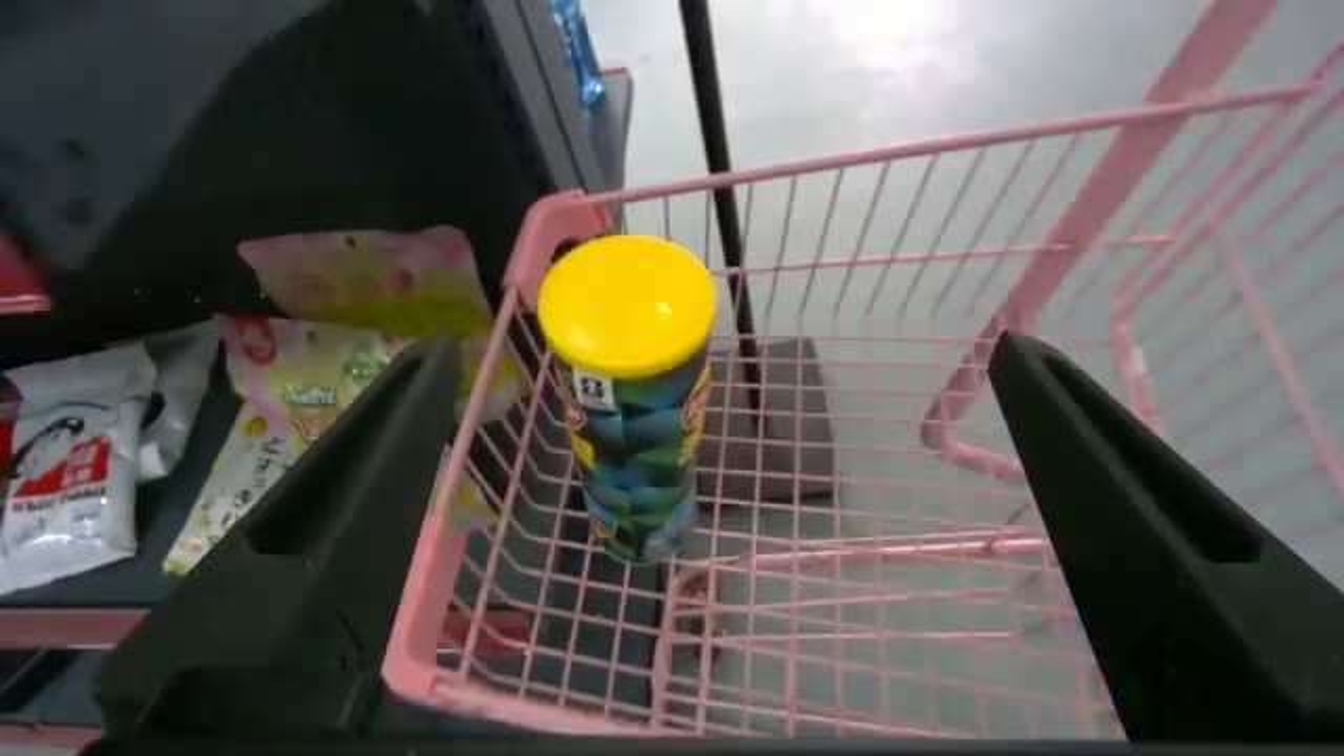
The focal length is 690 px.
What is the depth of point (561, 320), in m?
0.267
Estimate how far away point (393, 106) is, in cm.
47.7
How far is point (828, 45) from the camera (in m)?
1.859
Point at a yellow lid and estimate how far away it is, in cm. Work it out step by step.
Position in the image: (626, 290)
Edge pixels: (538, 306), (715, 306)
Apparent span = 715 - 538 = 177 px
Real span ≈ 7.0 cm
Distance = focal length × real span / apparent span = 690 × 7.0 / 177 = 27.3 cm
